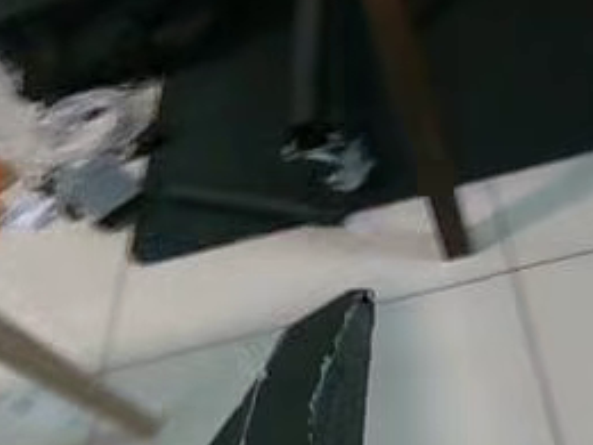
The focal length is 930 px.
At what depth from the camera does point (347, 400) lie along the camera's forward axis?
0.313 ft

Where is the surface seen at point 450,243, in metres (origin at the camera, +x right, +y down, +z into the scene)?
(0.193, 0.025, 1.153)

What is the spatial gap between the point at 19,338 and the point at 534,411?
53.3cm

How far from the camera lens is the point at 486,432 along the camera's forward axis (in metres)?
0.982

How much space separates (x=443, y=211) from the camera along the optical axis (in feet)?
3.659

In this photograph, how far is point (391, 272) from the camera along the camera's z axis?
1.193 m

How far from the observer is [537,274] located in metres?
1.109

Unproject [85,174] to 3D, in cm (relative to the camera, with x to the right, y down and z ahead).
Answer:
(-31.1, -7.4, 147.5)

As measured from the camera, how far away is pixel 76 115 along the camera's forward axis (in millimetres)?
1642

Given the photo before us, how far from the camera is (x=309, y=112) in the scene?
1266 millimetres

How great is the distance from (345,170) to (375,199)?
2.27 inches

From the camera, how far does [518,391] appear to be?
1.003 m

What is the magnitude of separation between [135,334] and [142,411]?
0.486ft

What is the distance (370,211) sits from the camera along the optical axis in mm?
1283

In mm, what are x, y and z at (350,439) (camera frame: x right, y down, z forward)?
(6, 22, 96)
